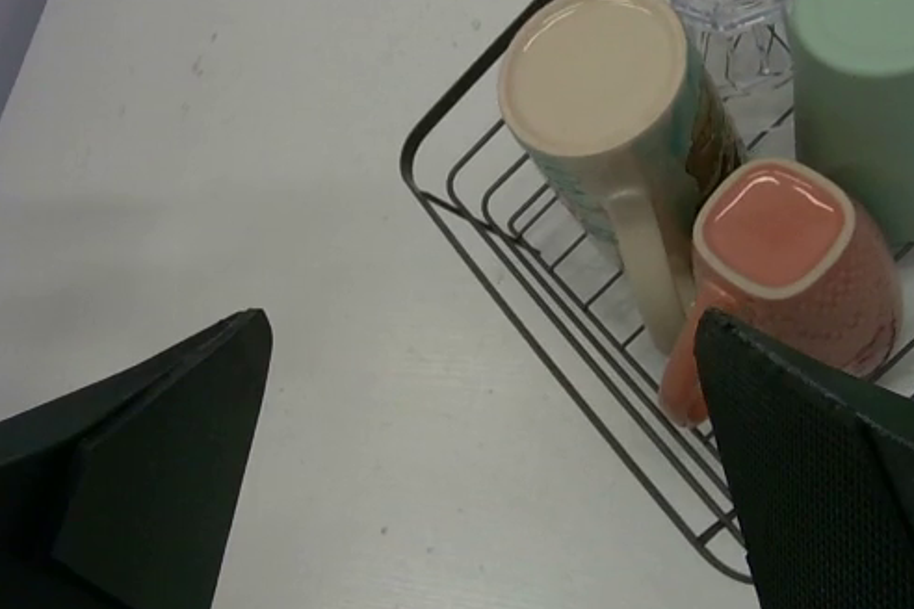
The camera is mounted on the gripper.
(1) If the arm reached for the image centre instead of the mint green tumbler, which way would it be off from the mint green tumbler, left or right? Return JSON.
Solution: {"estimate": "left"}
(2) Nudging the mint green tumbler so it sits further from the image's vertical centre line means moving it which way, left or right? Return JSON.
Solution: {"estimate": "right"}
